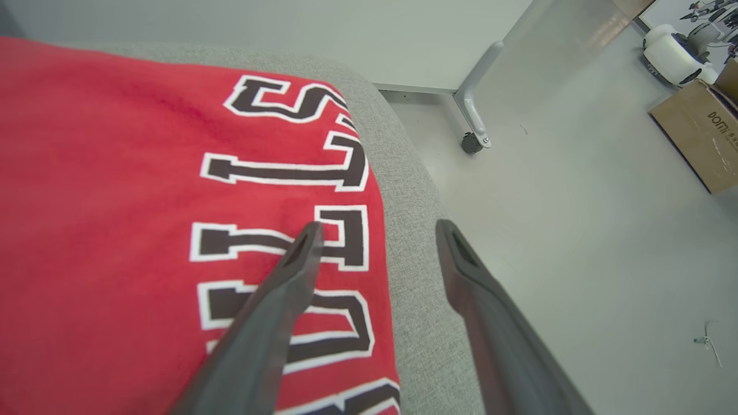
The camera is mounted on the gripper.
Which is closest to the camera between pixel (176, 349) and pixel (319, 172)?
pixel (176, 349)
how far away is pixel (392, 24) from the camera in this shot
Give it in mm.
605 mm
Guess how far the shirt at pixel (104, 172) is from the lens. Give it in mm.
85 mm
